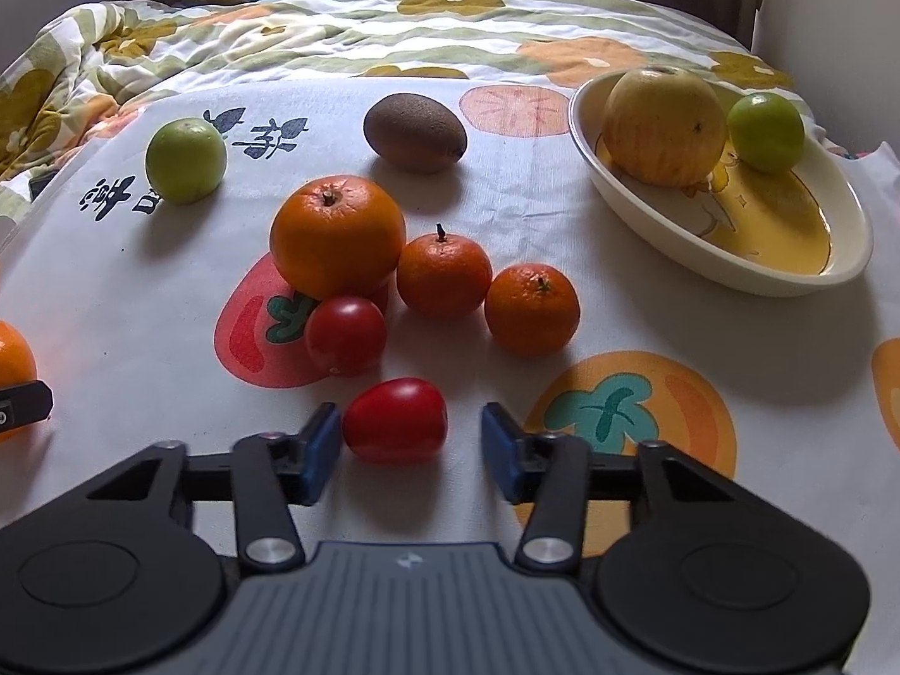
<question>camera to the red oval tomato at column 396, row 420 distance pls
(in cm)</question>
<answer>12.9 centimeters</answer>
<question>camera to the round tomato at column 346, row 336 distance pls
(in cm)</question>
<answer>17.1 centimeters</answer>
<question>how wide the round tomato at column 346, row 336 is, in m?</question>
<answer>0.031 meters</answer>
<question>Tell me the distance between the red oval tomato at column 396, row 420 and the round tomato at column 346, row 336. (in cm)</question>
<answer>5.0 centimeters</answer>
